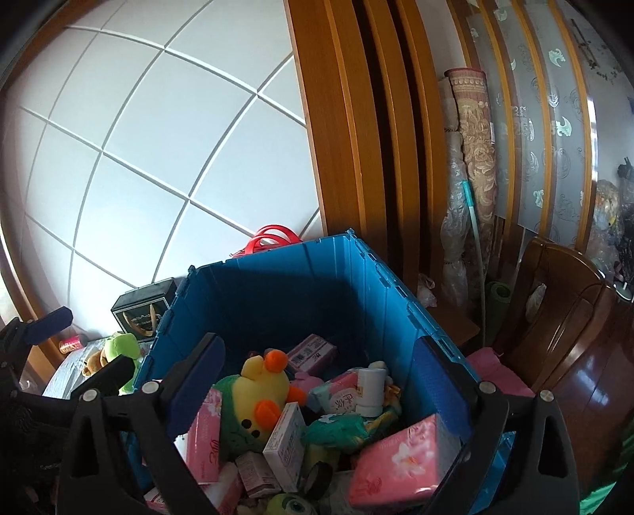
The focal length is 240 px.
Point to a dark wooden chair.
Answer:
(563, 301)

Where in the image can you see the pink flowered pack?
(400, 460)

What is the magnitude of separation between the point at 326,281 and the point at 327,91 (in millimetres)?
567

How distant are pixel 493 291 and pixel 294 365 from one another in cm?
101.1

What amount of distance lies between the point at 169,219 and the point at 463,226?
3.714 ft

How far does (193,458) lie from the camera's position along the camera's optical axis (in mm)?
158

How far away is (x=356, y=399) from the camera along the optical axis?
1.180ft

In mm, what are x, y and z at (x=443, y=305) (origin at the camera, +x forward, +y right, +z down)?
(1002, 583, 171)

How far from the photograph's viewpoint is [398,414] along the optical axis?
0.317 m

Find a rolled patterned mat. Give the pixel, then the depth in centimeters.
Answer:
(476, 159), 77.9 centimeters

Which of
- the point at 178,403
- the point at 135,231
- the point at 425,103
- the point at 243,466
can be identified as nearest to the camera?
the point at 178,403

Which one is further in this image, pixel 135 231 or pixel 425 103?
pixel 135 231

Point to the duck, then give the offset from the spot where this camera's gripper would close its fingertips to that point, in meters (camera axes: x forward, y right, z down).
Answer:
(262, 392), offset (0.159, -0.073, 0.129)

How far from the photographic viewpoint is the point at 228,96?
61.4 centimetres

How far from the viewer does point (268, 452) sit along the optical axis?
19.9 cm

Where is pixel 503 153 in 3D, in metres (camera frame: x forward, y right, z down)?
(0.813, 0.894, -0.549)

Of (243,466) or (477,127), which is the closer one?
(243,466)

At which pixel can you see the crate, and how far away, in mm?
[277, 285], 597 mm

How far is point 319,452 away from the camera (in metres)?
0.249

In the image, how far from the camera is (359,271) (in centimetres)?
50.4

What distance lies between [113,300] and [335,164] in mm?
1040

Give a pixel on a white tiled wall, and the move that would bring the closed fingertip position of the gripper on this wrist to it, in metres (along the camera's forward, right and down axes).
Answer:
[159, 139], offset (0.474, -0.526, -0.467)

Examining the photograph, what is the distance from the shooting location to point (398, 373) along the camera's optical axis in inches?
13.65
